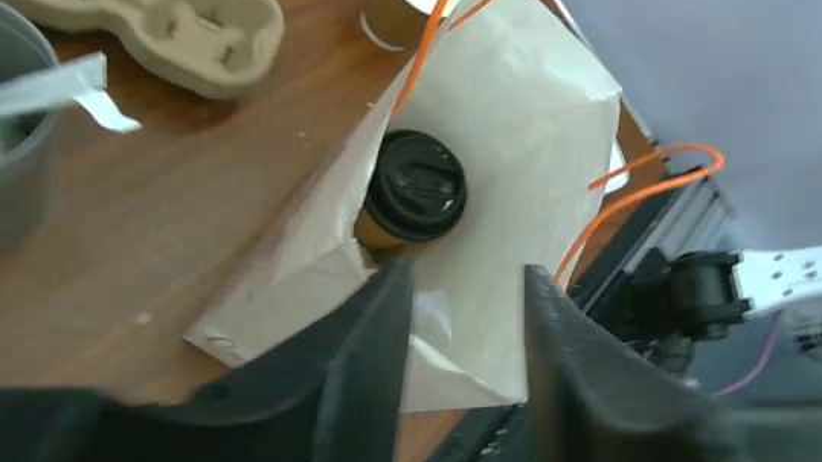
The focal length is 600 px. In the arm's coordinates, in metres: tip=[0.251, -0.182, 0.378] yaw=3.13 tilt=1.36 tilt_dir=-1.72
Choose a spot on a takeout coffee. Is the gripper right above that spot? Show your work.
Takeout coffee: pixel (418, 192)
Going straight down, the gripper lands at: (192, 399)
Offset right in the image ≈ 0.106 m
Offset up in the image ≈ 0.142 m
Image right, in the arm's axes = (cos(yaw), sin(yaw)) = (cos(3.13), sin(3.13)) = (-1.000, 0.012)
Image up, in the arm's axes = (-sin(yaw), cos(yaw)) = (-0.012, -1.000)
Move = offset right × image right + offset up × image up = 0.106 × (-1.000, 0.012) + 0.142 × (-0.012, -1.000) = (-0.108, -0.141) m
Goal = tip + move = (0.251, -0.182) + (-0.108, -0.141) = (0.143, -0.323) m
Distance to move = √((-0.108)² + (-0.141)²) = 0.178 m
Lined up (within 0.02 m)? 0.178 ≥ 0.02, so no
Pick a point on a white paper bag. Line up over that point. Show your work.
White paper bag: pixel (510, 90)
Going straight down, the gripper lands at: (192, 399)
Offset right in the image ≈ 0.132 m
Offset up in the image ≈ 0.197 m
Image right, in the arm's axes = (cos(yaw), sin(yaw)) = (cos(3.13), sin(3.13)) = (-1.000, 0.012)
Image up, in the arm's axes = (-sin(yaw), cos(yaw)) = (-0.012, -1.000)
Move = offset right × image right + offset up × image up = 0.132 × (-1.000, 0.012) + 0.197 × (-0.012, -1.000) = (-0.134, -0.195) m
Goal = tip + move = (0.251, -0.182) + (-0.134, -0.195) = (0.117, -0.377) m
Distance to move = √((-0.134)² + (-0.195)²) = 0.237 m
Lined up already (within 0.02 m)? 0.237 ≥ 0.02, so no
